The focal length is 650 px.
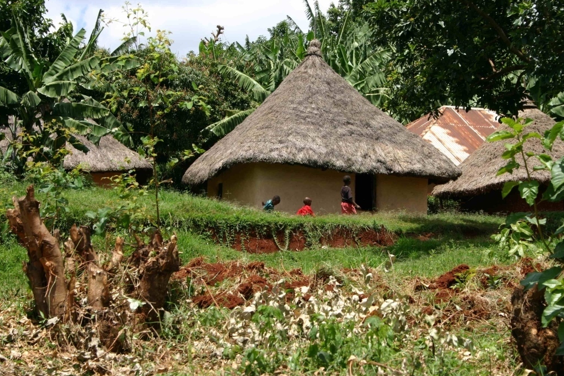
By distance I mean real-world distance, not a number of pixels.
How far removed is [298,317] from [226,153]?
924 cm

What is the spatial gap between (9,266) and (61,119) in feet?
22.0

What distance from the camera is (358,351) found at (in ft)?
14.0

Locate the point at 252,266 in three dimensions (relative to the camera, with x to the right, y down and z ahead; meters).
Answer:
(-0.27, 0.73, 5.99)

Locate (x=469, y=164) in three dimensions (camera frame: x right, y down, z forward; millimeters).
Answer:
(4784, -608, 16499)

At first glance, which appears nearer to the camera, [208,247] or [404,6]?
[208,247]

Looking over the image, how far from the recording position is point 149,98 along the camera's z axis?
5859 mm

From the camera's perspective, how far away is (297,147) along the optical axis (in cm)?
1303

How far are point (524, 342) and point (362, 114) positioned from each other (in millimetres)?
10910

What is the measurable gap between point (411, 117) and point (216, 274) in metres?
11.4

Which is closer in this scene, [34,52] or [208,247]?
[208,247]

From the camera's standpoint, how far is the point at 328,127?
13975 millimetres

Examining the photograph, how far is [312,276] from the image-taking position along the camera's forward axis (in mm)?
5798

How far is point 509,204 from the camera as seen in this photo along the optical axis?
643 inches

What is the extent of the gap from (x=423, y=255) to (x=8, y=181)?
8156 millimetres

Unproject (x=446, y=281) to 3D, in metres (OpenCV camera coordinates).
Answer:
(1.41, 0.80, 5.54)

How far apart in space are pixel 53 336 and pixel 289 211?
28.8 ft

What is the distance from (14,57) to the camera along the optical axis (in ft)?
43.0

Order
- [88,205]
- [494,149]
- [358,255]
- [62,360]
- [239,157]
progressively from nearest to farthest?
[62,360] < [358,255] < [88,205] < [239,157] < [494,149]

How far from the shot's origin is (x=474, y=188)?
15523mm

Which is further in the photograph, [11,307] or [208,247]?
[208,247]

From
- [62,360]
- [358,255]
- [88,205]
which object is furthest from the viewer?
[88,205]

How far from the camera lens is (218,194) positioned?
16281 mm
